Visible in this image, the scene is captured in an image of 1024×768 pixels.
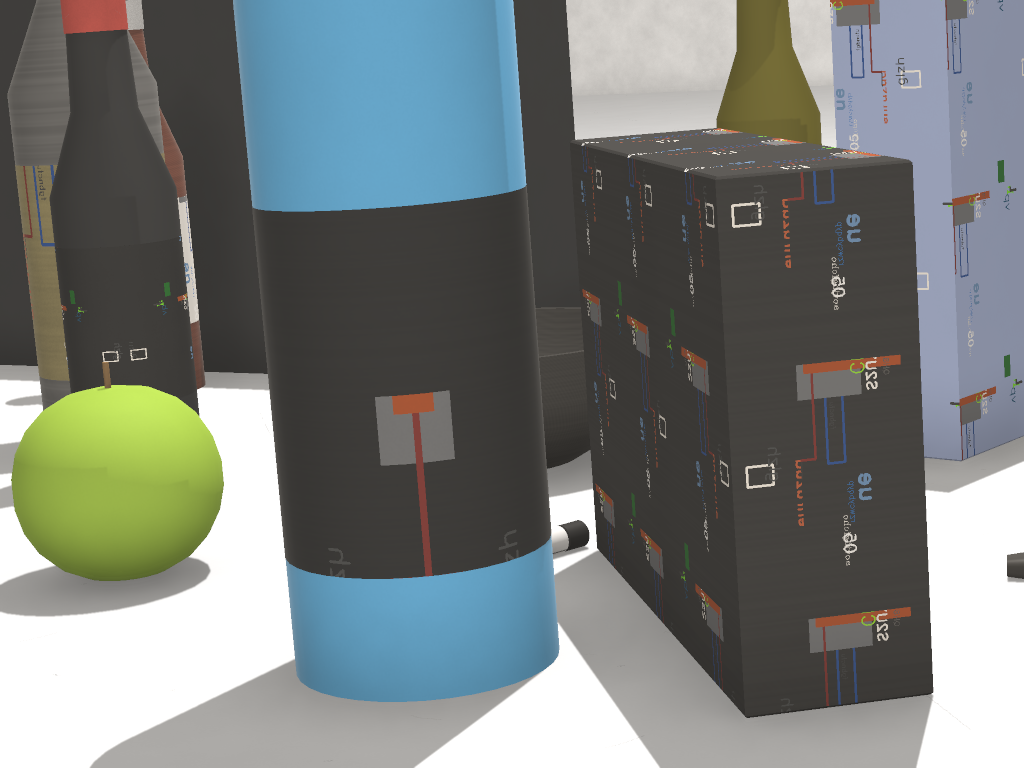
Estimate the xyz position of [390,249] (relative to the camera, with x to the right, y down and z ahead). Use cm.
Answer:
(-3.7, -4.1, 63.8)

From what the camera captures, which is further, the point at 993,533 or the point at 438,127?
the point at 993,533

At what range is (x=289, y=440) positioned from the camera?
668mm

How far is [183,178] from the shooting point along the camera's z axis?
1.254 meters

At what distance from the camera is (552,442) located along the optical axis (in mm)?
952

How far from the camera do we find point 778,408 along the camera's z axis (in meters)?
0.611

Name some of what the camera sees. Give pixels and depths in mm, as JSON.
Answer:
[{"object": "box", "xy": [760, 407], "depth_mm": 610}]

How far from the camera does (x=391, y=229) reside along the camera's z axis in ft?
2.089

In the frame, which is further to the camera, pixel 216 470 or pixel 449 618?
pixel 216 470

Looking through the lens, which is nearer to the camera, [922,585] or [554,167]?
[922,585]

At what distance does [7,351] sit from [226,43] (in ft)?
0.935

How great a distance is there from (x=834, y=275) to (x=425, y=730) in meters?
0.182

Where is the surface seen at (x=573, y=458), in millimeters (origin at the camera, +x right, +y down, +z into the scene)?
(29, 35, 984)

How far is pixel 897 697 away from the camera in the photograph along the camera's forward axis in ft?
2.073

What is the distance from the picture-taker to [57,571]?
2.814 feet

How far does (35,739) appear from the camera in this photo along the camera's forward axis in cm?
65.3

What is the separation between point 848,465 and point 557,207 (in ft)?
2.616

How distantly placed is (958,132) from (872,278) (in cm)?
32.5
